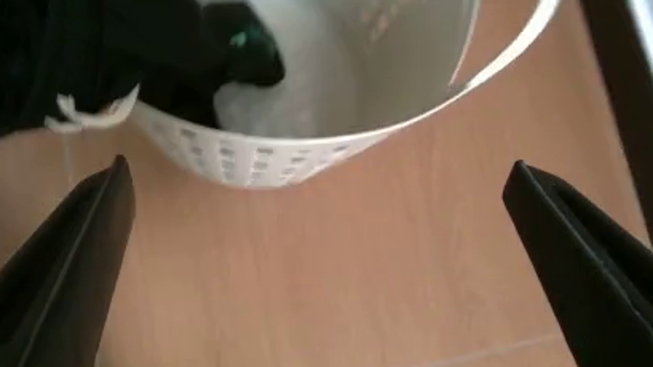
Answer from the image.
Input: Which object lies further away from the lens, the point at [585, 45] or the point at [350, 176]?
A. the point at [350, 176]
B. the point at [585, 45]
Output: B
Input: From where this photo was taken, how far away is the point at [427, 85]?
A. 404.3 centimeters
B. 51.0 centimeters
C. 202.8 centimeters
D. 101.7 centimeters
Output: B
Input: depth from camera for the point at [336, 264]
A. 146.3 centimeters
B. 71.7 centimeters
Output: B
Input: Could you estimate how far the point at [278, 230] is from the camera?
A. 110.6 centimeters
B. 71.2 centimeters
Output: B
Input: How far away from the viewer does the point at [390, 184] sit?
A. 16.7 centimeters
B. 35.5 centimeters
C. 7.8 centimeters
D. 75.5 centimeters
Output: D
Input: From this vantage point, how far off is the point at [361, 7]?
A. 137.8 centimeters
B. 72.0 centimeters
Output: B
